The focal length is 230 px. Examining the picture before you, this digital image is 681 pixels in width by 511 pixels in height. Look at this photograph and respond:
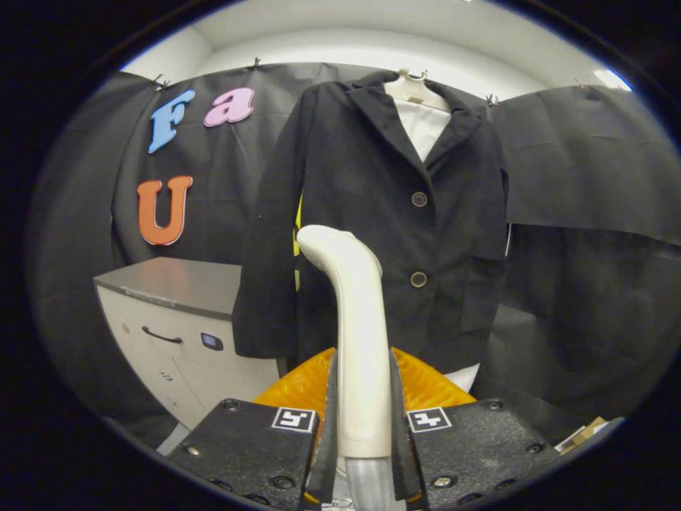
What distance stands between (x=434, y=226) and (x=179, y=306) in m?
0.452

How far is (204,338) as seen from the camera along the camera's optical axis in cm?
33.0

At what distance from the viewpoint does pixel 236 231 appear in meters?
0.761

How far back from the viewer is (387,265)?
302 mm

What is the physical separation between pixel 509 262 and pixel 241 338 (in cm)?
100.3

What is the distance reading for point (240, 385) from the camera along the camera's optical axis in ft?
1.149

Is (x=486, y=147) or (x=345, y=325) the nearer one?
(x=345, y=325)

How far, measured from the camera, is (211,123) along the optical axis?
2.155 ft

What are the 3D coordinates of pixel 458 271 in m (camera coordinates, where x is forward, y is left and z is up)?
(0.315, -0.179, -0.028)

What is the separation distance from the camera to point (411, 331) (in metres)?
0.303

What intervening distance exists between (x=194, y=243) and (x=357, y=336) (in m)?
0.869

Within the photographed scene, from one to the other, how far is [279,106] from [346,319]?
0.932 metres

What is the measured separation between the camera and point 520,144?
600mm

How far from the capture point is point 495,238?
0.323m

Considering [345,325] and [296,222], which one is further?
[296,222]

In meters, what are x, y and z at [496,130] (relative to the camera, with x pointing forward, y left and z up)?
(0.717, -0.704, 0.689)

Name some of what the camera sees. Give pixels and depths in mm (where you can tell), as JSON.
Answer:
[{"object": "cream steamer wand", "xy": [355, 333], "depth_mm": 119}, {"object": "white cabinet", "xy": [176, 341]}, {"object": "dark jacket", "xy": [382, 213], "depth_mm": 304}, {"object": "white shirt", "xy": [423, 126], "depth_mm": 323}, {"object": "pale hanger form", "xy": [411, 89]}]

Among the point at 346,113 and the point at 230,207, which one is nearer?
the point at 346,113
